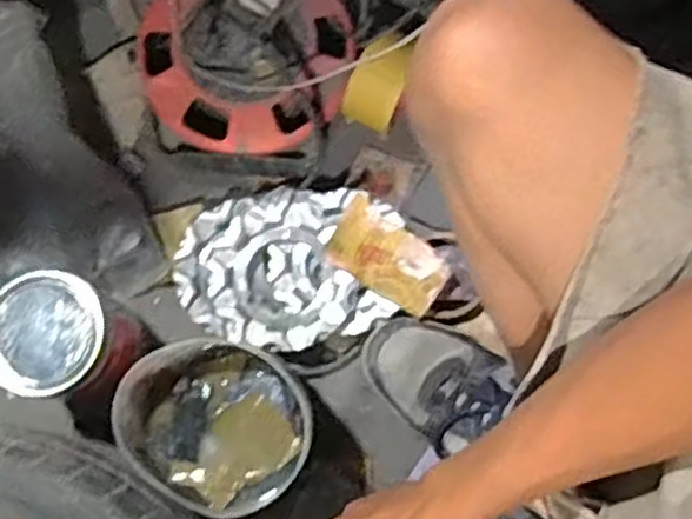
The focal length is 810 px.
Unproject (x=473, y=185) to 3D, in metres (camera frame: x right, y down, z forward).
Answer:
(0.072, -0.041, 0.454)

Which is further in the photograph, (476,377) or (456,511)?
(476,377)

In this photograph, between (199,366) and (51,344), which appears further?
(199,366)

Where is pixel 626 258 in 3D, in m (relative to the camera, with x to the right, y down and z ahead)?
(0.154, -0.001, 0.442)

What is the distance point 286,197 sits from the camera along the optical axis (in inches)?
30.70

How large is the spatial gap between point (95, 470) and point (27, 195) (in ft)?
0.885

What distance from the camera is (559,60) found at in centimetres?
41.8

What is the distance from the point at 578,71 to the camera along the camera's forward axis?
419mm

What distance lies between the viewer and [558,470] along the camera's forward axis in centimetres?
45.7

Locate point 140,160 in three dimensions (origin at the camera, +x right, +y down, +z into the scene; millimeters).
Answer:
(-207, -100, 824)

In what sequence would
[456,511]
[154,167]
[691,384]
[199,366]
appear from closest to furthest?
[691,384]
[456,511]
[199,366]
[154,167]

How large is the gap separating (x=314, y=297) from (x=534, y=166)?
364mm

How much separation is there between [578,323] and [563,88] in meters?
0.138

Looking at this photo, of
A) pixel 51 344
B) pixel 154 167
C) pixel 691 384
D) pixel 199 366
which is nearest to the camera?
pixel 691 384

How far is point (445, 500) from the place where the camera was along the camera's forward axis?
49.9 centimetres

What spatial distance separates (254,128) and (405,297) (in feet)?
0.688

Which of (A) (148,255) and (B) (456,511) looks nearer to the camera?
(B) (456,511)

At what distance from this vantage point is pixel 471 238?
491 mm

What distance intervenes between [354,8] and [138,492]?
47.8 cm

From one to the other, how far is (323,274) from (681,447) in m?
0.406

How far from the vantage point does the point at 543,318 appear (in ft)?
1.678

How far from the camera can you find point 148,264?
78.1 centimetres

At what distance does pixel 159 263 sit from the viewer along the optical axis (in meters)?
0.784
